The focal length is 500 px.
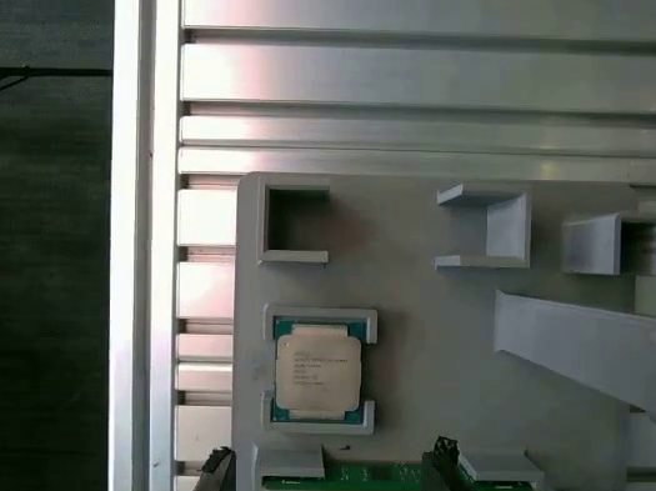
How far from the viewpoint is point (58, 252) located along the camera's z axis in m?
1.068

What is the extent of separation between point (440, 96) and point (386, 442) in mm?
191

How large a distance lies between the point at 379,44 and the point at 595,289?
0.589 feet

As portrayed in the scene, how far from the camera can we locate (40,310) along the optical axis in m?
1.061

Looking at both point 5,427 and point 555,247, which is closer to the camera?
point 555,247

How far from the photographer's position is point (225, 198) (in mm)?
270

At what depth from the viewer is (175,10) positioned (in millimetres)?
270

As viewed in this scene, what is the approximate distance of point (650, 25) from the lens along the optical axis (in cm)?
28.5

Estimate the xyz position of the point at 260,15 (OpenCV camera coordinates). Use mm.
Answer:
(-37, -125, 273)

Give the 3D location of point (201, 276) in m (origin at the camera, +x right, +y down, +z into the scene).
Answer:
(-0.069, 0.017, 0.268)

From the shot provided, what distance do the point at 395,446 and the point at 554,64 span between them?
0.227 m

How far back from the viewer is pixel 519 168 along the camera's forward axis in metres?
0.280

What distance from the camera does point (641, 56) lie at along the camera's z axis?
28.5 centimetres

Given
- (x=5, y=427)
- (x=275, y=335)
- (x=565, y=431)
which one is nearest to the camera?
(x=275, y=335)

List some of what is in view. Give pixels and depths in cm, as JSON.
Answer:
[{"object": "green memory stick", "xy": [381, 475], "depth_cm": 25.3}, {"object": "grey holder tray", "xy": [425, 336], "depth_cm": 26.9}]

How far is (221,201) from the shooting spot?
270mm

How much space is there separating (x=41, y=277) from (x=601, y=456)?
3.670ft

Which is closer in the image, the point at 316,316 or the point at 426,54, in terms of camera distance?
the point at 316,316
